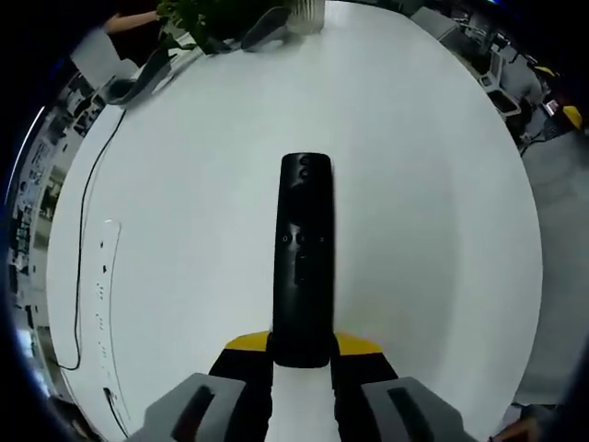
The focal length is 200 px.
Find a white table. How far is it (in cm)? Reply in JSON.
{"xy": [414, 166], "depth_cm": 15.5}
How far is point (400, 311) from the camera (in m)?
0.129
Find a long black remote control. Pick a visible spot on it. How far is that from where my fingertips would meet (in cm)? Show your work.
Where the fingertips would meet: pixel (300, 311), depth ≈ 12.4 cm
Long black remote control: pixel (302, 258), depth ≈ 11.6 cm
Ahead = object depth - fingertip depth = 11.6 - 12.4 = -0.8 cm
Right of the fingertips ≈ 0.1 cm
Down from the fingertips ≈ -3.7 cm
Straight-line distance = √(ahead² + right² + down²) = √((-0.8)² + 0.1² + (-3.7)²) = 3.8 cm
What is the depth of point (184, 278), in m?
0.142
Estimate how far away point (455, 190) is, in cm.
14.8
